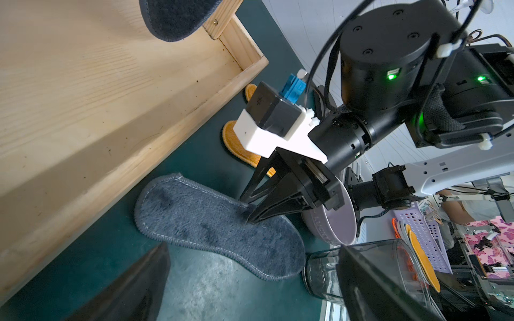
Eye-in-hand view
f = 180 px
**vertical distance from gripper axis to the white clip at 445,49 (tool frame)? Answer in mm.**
93 mm up

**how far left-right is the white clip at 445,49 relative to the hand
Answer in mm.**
139 mm to the right

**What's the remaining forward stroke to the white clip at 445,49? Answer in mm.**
86 mm

